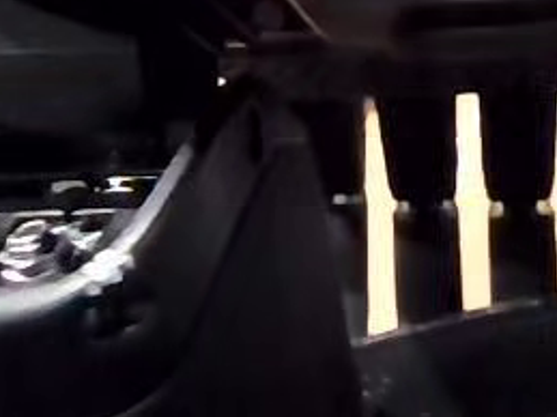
The depth of the spot at pixel 1,250 is 5 centimetres.
From the lens, the spot at pixel 429,280 is about 12 centimetres away.
The z-distance from the camera to the spot at pixel 67,280 is 5 centimetres.
From the camera's viewpoint, the farther of the spot at pixel 495,188 and the spot at pixel 280,46 is the spot at pixel 495,188.
